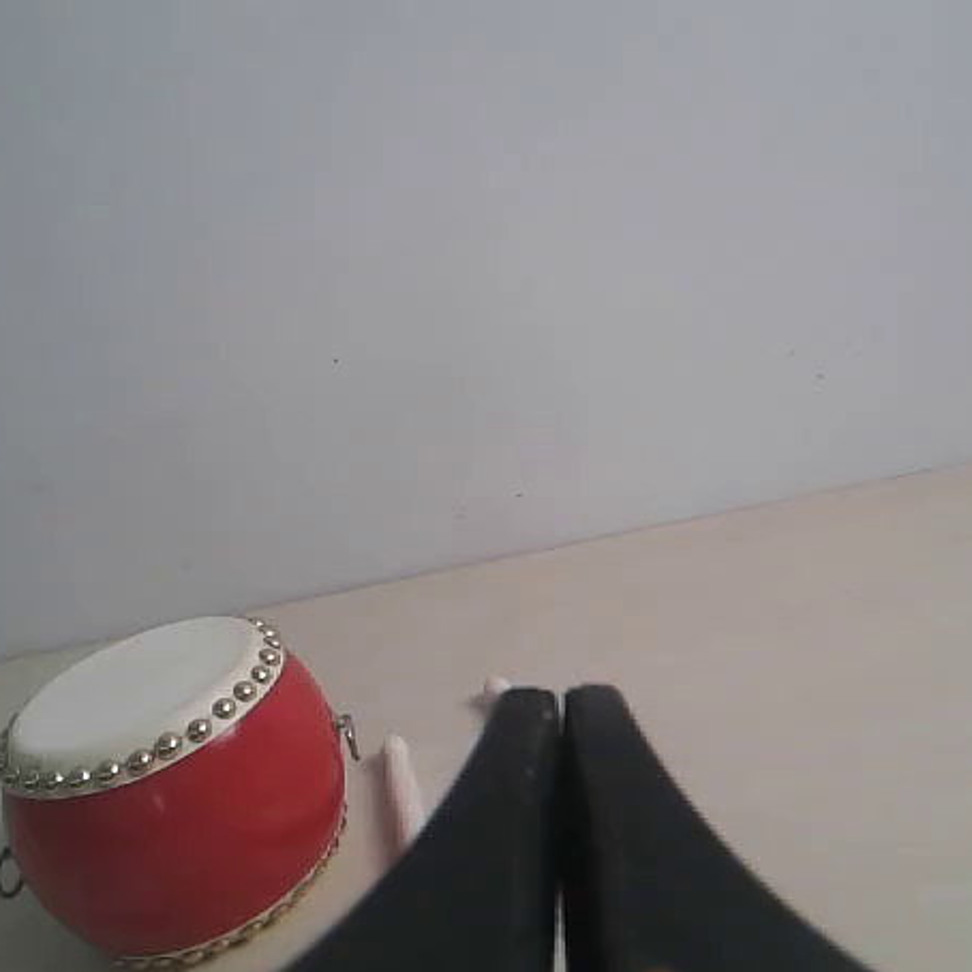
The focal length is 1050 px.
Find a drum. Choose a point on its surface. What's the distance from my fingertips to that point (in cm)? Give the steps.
Where the fingertips would meet: pixel (564, 768), depth ≈ 12.0 cm
Drum: pixel (172, 803), depth ≈ 41.2 cm
Forward = object depth - fingertip depth = 41.2 - 12.0 = 29.2 cm
Right of the fingertips ≈ -14.8 cm
Down from the fingertips ≈ 9.5 cm
Distance = √(forward² + right² + down²) = √(29.2² + (-14.8)² + 9.5²) = 34.1 cm
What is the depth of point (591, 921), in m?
0.08
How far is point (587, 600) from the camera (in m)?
0.64
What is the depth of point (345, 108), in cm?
61.2
